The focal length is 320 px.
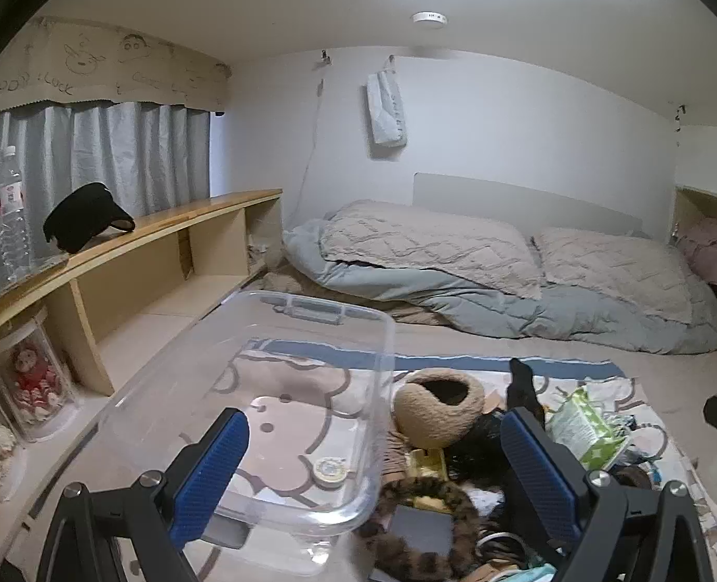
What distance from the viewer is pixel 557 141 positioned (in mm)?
1066

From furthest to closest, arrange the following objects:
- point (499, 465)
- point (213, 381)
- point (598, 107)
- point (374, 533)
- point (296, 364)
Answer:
1. point (598, 107)
2. point (296, 364)
3. point (213, 381)
4. point (499, 465)
5. point (374, 533)

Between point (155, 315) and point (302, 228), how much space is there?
52.9 centimetres

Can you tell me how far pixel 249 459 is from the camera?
0.427 metres

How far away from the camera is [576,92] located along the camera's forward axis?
953mm

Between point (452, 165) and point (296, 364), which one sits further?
point (452, 165)

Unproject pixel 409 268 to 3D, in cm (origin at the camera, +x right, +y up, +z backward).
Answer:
(14.4, 6.6, -90.1)

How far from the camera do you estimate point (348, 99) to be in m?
1.145

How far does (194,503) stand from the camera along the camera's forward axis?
6.6 cm

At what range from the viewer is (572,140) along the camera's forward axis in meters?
1.047

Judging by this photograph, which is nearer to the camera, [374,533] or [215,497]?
[215,497]

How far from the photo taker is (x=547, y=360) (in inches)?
27.32

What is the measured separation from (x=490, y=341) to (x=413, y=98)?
0.977 m

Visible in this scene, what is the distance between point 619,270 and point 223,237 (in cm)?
140.1

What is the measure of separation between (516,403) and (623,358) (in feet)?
2.030

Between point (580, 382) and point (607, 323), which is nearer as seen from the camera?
point (580, 382)

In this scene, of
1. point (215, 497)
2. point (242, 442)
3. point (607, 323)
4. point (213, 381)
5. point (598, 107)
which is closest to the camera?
point (215, 497)

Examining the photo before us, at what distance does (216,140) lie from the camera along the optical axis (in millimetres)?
1260

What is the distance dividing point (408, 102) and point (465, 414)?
1.178 meters

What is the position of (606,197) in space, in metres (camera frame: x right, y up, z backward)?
(1.122, 0.468, -1.096)

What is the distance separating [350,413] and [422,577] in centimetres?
35.9

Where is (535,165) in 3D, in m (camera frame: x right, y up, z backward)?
(0.736, 0.551, -1.126)

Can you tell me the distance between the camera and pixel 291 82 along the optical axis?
1.139m
